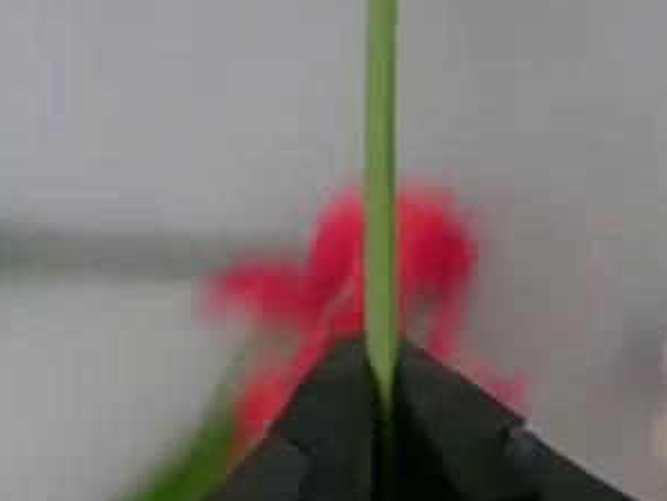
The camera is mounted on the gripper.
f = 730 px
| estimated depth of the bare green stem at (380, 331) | 10.2 cm |
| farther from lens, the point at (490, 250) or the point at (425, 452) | The point at (490, 250) |
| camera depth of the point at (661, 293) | 19.5 cm |
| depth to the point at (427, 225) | 20.1 cm |
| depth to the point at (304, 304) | 20.4 cm |
